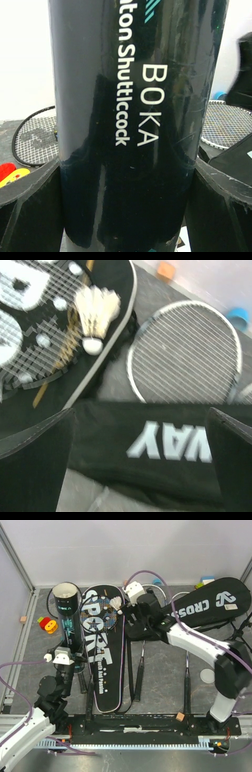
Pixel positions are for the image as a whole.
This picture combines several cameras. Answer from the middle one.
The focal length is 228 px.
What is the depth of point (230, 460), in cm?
10.8
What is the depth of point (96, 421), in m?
0.300
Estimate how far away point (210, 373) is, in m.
0.396
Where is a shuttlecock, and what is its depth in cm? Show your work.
Location: (96, 310)
Edge pixels: (97, 286), (97, 354)
Size in pixels = 354 - 286 = 68 px
Actual size ≈ 8.9 cm
Distance from the camera = focal length · actual size / size in pixels = 228 · 8.9 / 68 = 29.8 cm
